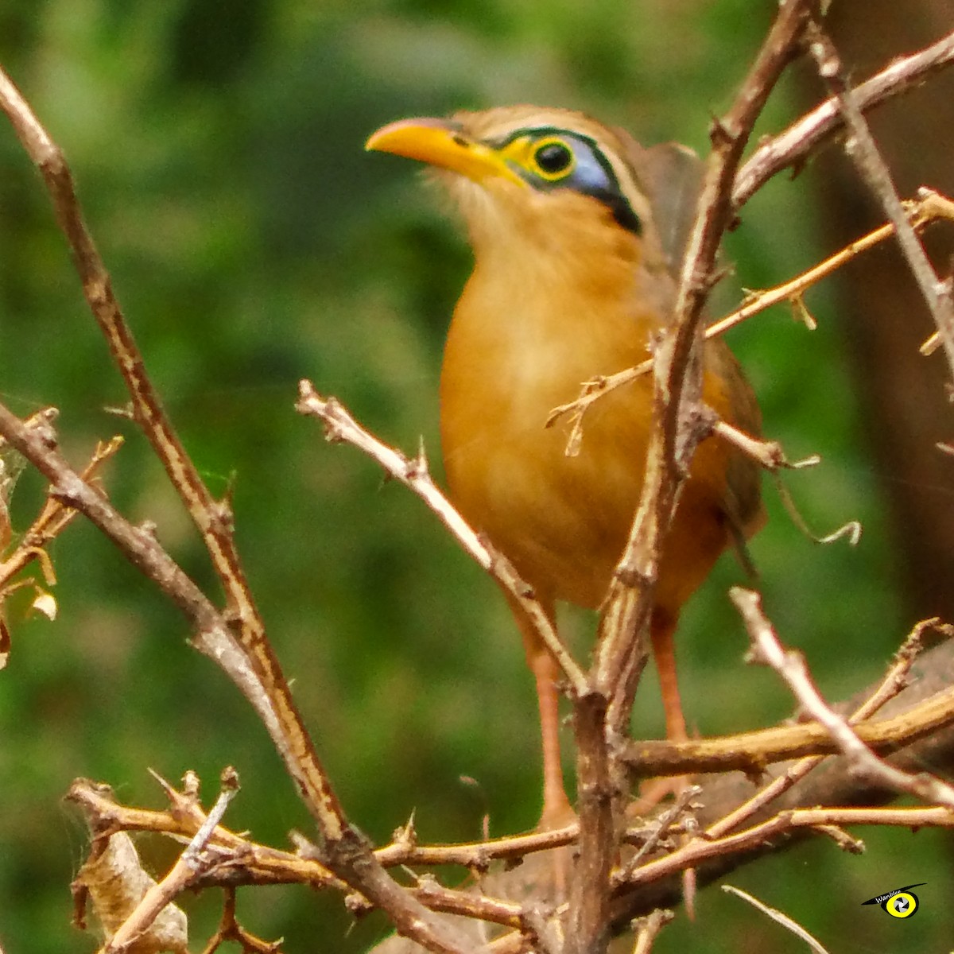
Depth comparison of the spot at pixel (371, 181) and the spot at pixel (560, 385): the farther is the spot at pixel (371, 181).
The bird seen at (566, 334) and the spot at pixel (444, 86) differ in depth, and the closer of them is the bird seen at (566, 334).
The distance between the lens and the spot at pixel (523, 556) is fifty-seven centimetres.
